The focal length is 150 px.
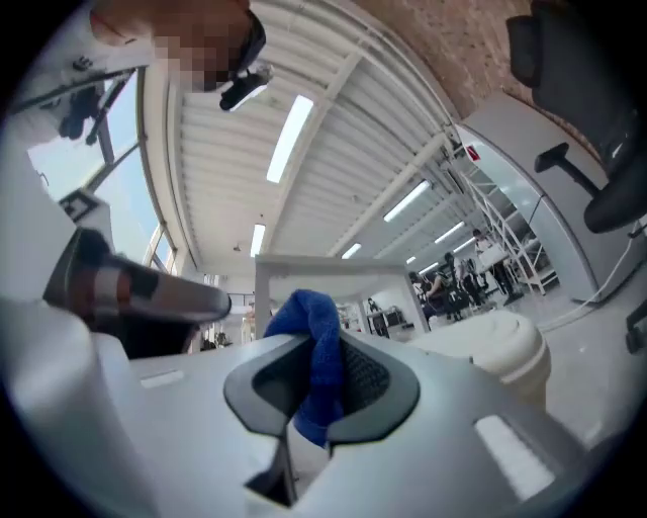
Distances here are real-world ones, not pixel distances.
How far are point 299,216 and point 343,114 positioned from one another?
6.937ft

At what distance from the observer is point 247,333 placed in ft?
4.628

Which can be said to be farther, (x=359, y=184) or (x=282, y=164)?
(x=359, y=184)

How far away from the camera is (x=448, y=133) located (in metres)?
1.606

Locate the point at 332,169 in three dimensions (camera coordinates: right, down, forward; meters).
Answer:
(0.083, -1.487, 2.450)

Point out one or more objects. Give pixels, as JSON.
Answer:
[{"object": "trash bin", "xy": [500, 350]}, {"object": "cloth", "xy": [319, 364]}]

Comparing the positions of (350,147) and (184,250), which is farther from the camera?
(184,250)

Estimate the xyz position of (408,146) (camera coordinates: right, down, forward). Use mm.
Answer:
(1451, -1937, 2188)

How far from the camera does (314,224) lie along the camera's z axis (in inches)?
142.04

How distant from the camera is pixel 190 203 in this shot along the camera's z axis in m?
2.296

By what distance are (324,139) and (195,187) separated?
92.42 inches

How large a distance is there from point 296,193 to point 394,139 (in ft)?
6.557

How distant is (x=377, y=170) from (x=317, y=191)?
1207 mm

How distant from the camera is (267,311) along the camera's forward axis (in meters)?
0.460

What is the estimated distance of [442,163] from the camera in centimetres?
241.6

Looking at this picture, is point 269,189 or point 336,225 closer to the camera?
point 269,189

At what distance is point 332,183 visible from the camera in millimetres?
2705

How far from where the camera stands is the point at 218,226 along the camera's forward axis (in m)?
2.968
